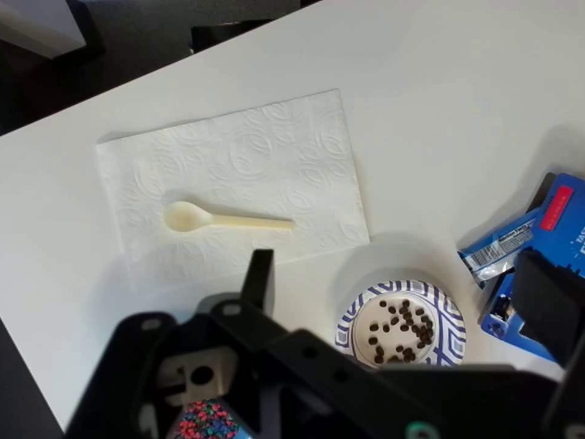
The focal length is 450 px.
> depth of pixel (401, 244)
I'd say 0.526 m.
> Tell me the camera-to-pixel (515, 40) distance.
I'd estimate 0.487 m.
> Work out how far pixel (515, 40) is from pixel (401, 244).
My estimate is 0.259 m.
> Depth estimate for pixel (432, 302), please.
Somewhere near 0.507 m.
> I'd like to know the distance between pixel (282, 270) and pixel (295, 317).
0.061 m or so.
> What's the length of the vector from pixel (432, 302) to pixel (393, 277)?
Around 0.052 m.
